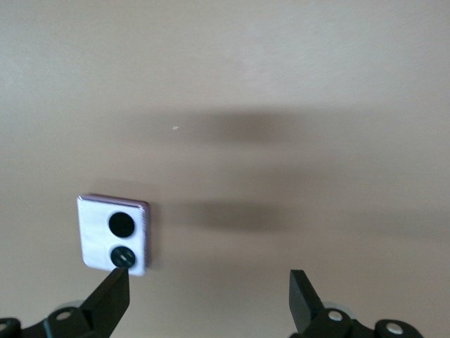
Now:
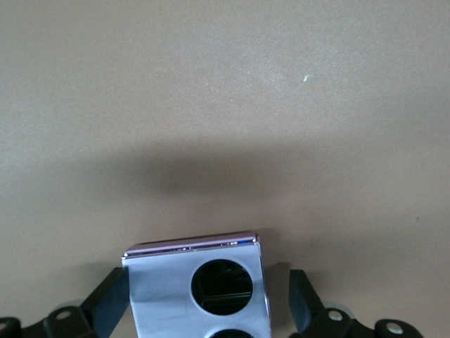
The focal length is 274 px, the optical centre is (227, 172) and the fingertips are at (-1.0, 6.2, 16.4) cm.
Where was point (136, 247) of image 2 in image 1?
[87, 195]
